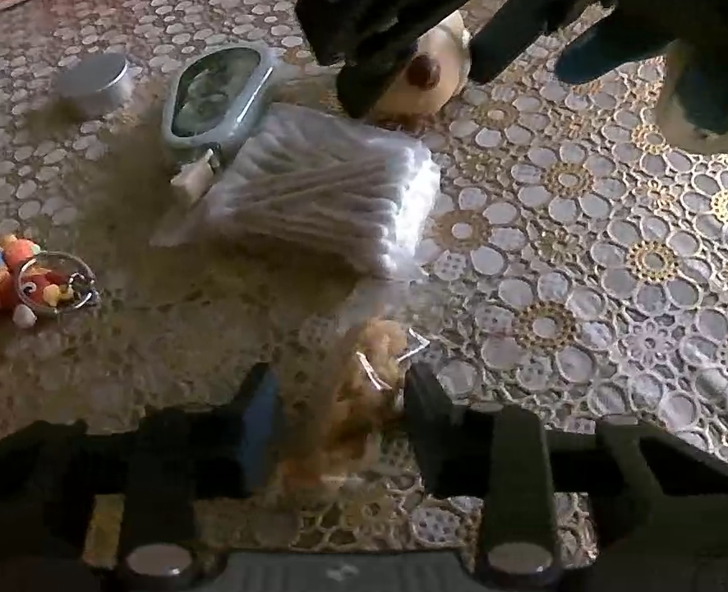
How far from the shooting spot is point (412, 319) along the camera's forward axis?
190 mm

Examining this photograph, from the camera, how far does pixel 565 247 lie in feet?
0.661

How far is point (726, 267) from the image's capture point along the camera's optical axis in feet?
0.624

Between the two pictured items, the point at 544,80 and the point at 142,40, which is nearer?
the point at 544,80

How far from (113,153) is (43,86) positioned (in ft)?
0.311

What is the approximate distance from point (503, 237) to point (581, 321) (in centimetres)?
4.1

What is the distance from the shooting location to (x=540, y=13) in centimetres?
17.7

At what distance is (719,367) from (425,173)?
115mm

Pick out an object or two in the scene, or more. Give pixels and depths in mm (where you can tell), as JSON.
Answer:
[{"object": "small clear snack packet", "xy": [363, 391]}, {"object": "blue-grey clock", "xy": [215, 95], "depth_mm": 241}, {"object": "toy", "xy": [433, 71], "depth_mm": 217}, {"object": "silver tin", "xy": [96, 83], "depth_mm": 265}]

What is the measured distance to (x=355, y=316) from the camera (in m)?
0.192

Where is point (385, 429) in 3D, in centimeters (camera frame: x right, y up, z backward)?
(0.6, -3.4, -15.2)

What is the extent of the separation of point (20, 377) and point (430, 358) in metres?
0.137

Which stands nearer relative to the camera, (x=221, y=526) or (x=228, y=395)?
(x=221, y=526)

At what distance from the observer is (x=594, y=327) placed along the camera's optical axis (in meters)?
0.182

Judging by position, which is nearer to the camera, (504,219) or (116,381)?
(116,381)

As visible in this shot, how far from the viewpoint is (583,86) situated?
0.253m

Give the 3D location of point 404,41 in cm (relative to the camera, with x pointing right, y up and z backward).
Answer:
(1.1, 6.7, -15.3)

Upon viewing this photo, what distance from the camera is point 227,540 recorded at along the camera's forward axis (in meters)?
0.153
